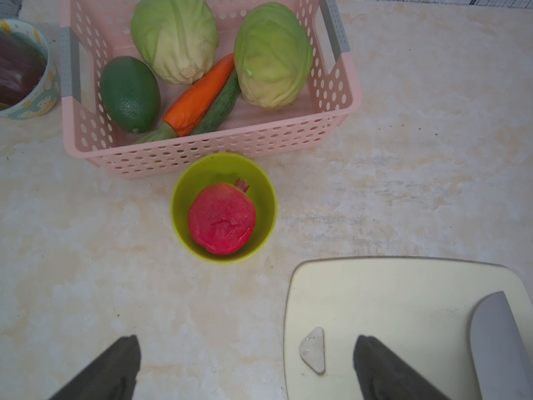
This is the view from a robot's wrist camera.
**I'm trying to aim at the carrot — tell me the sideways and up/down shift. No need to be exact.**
Roughly 4 centimetres left and 8 centimetres up.

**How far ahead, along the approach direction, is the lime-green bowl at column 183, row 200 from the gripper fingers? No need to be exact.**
The lime-green bowl at column 183, row 200: 17 centimetres.

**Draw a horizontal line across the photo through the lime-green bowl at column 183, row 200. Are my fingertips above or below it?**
The fingertips appear below the lime-green bowl at column 183, row 200 in the photo.

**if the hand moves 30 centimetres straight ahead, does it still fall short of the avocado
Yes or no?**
no

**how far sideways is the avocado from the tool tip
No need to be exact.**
Approximately 12 centimetres left.

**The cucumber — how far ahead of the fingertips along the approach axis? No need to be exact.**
Close to 25 centimetres.

